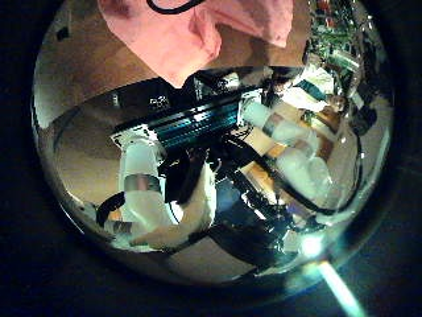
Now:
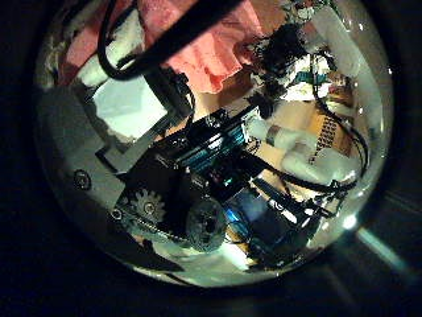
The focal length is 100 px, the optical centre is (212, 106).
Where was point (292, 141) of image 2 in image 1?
[293, 137]
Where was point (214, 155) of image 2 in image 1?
[197, 129]
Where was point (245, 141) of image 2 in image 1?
[236, 124]
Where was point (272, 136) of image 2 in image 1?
[272, 125]
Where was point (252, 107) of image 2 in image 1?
[256, 87]
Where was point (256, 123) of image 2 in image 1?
[255, 106]
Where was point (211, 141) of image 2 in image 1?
[199, 111]
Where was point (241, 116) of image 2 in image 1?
[243, 93]
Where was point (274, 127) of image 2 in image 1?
[276, 116]
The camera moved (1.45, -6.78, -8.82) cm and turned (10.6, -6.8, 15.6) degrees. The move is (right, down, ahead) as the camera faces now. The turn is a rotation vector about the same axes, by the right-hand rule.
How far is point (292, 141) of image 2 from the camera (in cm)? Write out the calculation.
In image 1: (293, 137)
Lens distortion: too large to triangulate
Depth by eye: about 28.7 cm
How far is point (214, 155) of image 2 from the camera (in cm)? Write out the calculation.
In image 1: (197, 129)
Lens distortion: small
Without the rotation = (197, 129) rotated by (-10.6, 6.8, -15.6) degrees = (218, 151)
Disparity in x = 218 - 214 = 4 px, too small to triangulate
Depth by eye: about 42.9 cm
